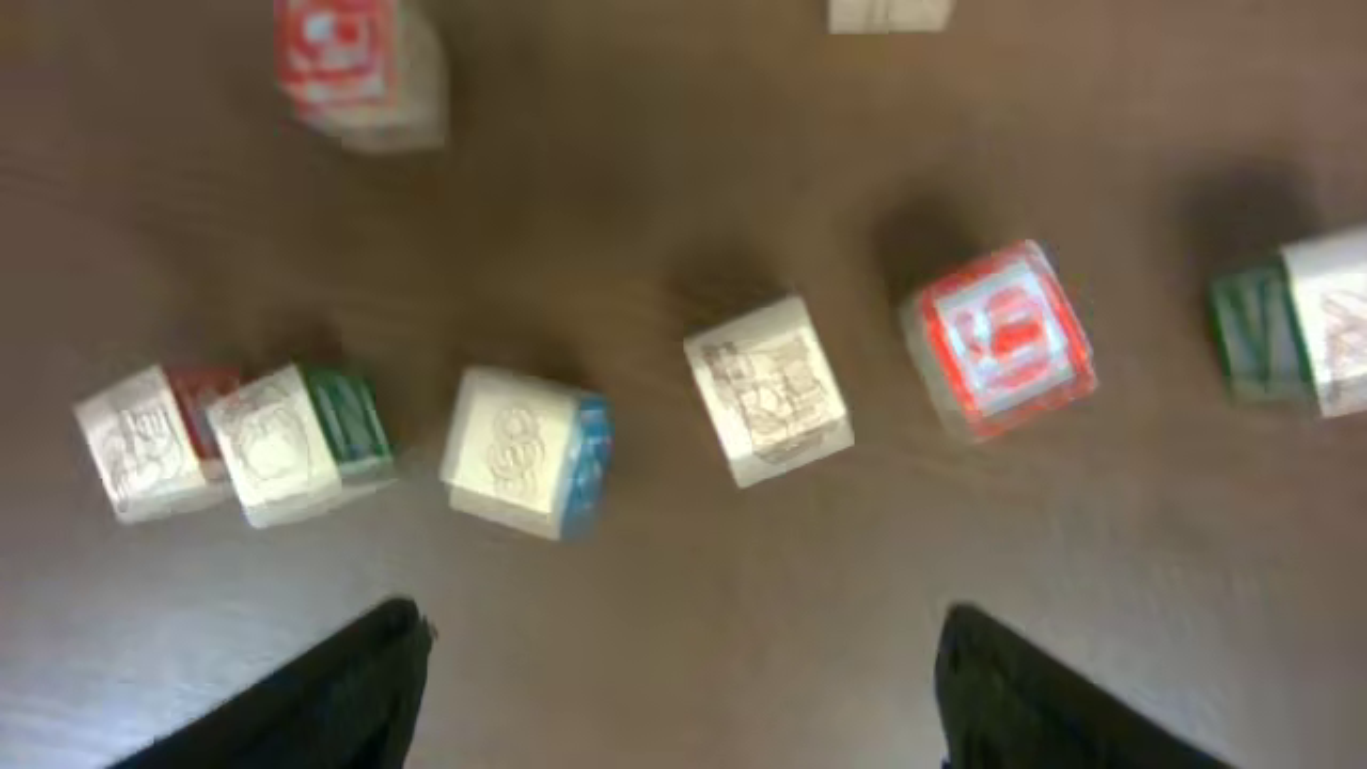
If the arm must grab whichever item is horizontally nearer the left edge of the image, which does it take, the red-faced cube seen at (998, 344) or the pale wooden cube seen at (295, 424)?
The pale wooden cube
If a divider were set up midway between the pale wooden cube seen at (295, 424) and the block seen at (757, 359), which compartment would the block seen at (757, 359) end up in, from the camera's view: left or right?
Right
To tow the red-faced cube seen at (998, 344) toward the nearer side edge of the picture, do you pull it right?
Yes
